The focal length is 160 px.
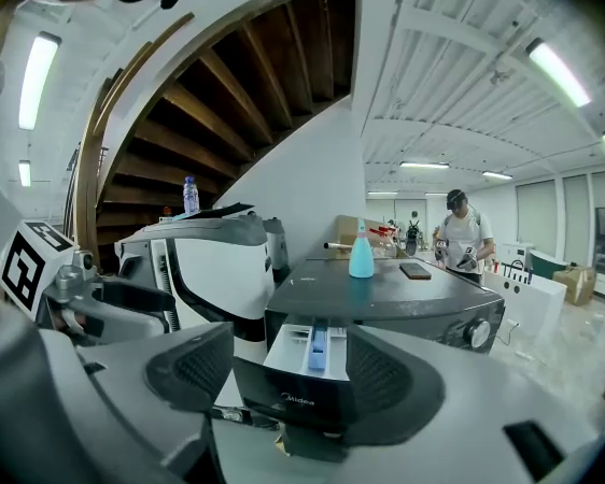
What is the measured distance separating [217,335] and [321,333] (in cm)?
30.5

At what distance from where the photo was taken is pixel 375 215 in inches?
197.50

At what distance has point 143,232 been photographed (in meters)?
0.482

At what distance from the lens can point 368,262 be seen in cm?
51.6

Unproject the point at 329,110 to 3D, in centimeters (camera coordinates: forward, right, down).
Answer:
(156.6, 33.1, -150.3)

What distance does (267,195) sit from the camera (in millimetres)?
1725

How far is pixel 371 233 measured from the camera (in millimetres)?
1088

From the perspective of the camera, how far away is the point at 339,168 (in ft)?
5.535

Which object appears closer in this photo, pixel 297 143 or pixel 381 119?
pixel 297 143

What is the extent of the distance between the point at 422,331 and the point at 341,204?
159.0 centimetres

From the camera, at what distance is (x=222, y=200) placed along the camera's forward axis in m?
1.746

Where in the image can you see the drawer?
(309, 375)

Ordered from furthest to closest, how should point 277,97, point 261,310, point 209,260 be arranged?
point 277,97 > point 261,310 > point 209,260

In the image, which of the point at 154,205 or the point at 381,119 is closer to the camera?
the point at 154,205

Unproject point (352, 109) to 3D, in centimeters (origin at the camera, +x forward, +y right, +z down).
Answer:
(156.4, 60.0, -154.2)

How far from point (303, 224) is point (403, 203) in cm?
450.9

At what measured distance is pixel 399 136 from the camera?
2.371 meters

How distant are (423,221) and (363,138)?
387.2 centimetres
